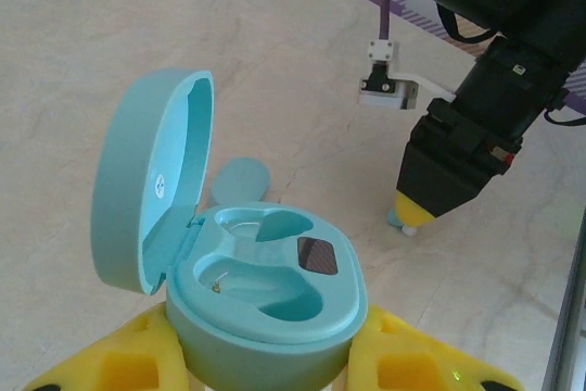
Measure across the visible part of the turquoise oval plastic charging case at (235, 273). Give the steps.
True span ≈ 5.9 cm
Opposite edges: (111, 123), (327, 383)
Span in the image = sqrt((327 - 111)^2 + (383 - 123)^2) = 338 px
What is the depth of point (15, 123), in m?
0.365
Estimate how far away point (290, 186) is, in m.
0.382
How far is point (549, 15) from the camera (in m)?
0.265
